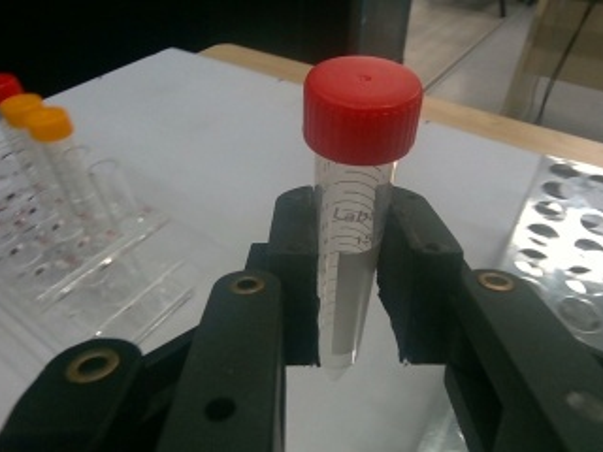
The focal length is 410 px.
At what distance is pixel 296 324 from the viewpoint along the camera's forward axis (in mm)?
79

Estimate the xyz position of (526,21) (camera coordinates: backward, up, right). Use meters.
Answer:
(-2.913, 1.501, 1.652)

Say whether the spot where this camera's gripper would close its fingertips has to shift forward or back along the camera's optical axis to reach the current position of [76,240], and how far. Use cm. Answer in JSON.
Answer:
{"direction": "forward", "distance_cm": 11.3}

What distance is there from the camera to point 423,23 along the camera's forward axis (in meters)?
2.85

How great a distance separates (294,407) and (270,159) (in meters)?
0.24

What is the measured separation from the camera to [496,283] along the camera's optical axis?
0.07m

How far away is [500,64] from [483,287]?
268.3 centimetres

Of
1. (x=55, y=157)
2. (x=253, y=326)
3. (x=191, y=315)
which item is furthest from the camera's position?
(x=191, y=315)

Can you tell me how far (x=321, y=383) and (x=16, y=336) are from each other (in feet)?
0.63

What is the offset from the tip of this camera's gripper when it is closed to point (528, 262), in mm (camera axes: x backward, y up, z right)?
(-90, -12, 102)

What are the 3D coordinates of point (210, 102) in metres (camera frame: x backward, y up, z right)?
(-0.485, 0.145, -0.107)

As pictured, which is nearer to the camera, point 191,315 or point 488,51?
point 191,315

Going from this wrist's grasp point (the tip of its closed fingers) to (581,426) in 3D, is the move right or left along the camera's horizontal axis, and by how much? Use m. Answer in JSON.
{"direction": "right", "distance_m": 0.017}

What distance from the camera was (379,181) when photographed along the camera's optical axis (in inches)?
2.90

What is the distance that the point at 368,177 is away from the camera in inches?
2.82

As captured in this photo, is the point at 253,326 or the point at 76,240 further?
the point at 76,240

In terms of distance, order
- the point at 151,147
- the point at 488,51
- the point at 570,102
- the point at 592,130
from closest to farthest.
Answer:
the point at 151,147 < the point at 592,130 < the point at 570,102 < the point at 488,51

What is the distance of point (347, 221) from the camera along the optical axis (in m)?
0.08

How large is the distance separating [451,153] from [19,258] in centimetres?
36.2

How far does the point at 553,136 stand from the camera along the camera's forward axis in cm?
46.2

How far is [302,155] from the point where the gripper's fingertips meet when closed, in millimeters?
301

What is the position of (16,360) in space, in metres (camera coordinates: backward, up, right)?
(-0.249, -0.080, -0.169)

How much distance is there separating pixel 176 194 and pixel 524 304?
0.33 meters

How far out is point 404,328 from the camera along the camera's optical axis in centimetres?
8.2

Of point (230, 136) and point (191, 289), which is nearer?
point (191, 289)

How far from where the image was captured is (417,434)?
0.21 m

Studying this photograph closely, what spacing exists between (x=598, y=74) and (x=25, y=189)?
5.194 ft
